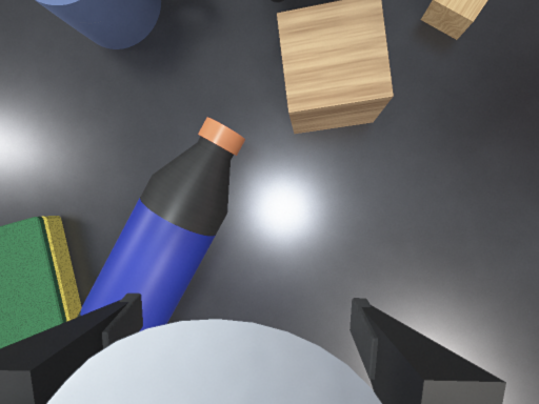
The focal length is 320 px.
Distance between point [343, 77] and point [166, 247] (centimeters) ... 14.7
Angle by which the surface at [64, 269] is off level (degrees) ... 90
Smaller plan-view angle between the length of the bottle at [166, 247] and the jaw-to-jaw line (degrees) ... 62
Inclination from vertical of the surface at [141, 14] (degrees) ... 1
